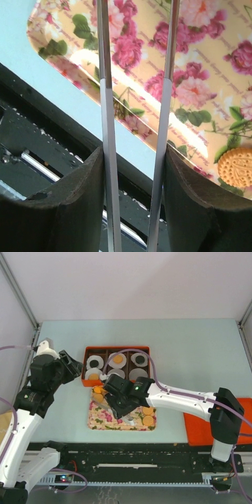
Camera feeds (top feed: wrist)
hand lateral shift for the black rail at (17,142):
15 cm to the left
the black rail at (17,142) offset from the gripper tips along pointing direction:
9 cm
